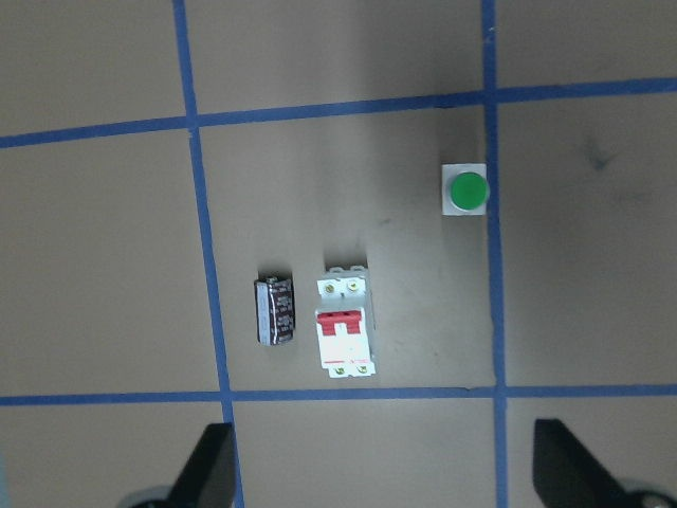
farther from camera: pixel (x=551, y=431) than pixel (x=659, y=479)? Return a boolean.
False

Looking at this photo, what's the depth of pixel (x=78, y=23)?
41.4 centimeters

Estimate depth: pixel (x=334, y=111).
39.7 centimeters

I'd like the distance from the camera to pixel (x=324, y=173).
40.8 centimeters

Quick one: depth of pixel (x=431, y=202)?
40.0 centimeters

